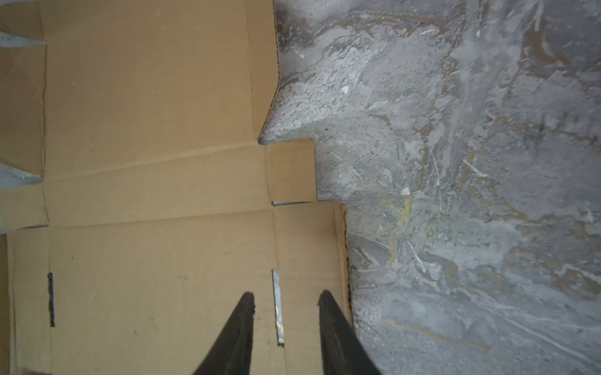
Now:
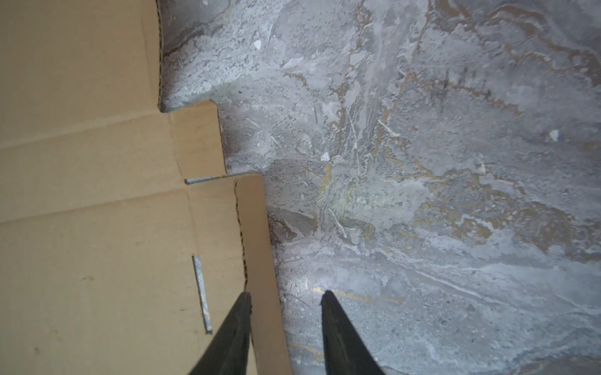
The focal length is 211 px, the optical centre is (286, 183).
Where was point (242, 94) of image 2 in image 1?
[328, 131]
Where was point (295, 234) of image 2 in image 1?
[371, 262]
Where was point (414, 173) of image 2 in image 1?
[504, 215]
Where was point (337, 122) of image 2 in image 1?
[419, 159]
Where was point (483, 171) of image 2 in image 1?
[590, 219]
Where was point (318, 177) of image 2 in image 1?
[398, 210]
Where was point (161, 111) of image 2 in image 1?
[259, 143]
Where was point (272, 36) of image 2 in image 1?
[359, 82]
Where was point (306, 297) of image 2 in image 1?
[379, 326]
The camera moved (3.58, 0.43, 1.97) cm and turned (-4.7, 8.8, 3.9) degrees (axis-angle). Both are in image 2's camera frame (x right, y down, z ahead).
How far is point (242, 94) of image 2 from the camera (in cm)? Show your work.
Match in image 1: (328, 131)
Lens distortion: small
With the camera's turn undone = (328, 131) rotated by (4.7, -8.8, -3.9) degrees = (291, 112)
Disparity in x = 291 - 242 = 49 px
Pixels from centre = 291 - 286 = 5 px
Depth = (focal length * move right - pixels from centre * move ahead) / disparity = (211 * 3.58 - 5 * 1.97) / 49 = (755.38 - 9.85) / 49 = 745.53 / 49 = 15.2 cm
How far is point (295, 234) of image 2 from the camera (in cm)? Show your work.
Match in image 1: (371, 262)
Lens distortion: small
With the camera's turn undone = (371, 262) rotated by (4.7, -8.8, -3.9) degrees = (338, 235)
Disparity in x = 338 - 295 = 43 px
Pixels from centre = 338 - 286 = 52 px
Depth = (focal length * move right - pixels from centre * move ahead) / disparity = (211 * 3.58 - 52 * 1.97) / 43 = (755.38 - 102.44) / 43 = 652.94 / 43 = 15.2 cm
